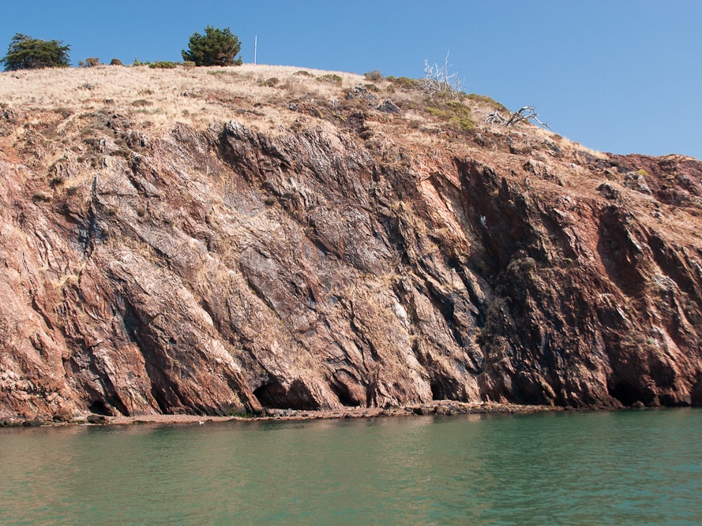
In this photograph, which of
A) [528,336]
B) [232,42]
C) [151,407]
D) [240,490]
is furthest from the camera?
[232,42]

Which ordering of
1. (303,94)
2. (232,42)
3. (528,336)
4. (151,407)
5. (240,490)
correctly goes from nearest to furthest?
(240,490) < (151,407) < (528,336) < (303,94) < (232,42)

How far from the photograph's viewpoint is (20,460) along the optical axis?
19.5 metres

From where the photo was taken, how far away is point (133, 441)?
957 inches

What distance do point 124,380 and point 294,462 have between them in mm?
16903

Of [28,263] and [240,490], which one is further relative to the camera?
[28,263]

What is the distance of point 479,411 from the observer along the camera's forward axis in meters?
35.6

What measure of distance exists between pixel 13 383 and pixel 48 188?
515 inches

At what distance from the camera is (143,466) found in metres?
18.8

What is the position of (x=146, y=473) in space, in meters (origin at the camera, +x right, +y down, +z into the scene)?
(-6.22, 6.41, 17.79)

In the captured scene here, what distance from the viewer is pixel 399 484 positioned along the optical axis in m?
16.3

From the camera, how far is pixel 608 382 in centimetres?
3659

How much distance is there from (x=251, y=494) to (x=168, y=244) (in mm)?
24136

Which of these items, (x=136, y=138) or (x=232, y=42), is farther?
(x=232, y=42)

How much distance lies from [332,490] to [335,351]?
21.5 metres

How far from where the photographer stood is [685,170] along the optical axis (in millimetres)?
51462

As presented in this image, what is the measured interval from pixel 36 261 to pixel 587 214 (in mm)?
35964

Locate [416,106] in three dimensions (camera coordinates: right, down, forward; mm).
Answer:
(6681, -16029, 60017)

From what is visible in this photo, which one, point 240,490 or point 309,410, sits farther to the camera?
point 309,410

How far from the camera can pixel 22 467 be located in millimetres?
18336

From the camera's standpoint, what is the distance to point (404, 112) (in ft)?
185

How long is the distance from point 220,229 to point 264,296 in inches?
222

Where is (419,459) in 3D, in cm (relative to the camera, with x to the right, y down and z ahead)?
(231, 661, 1978)
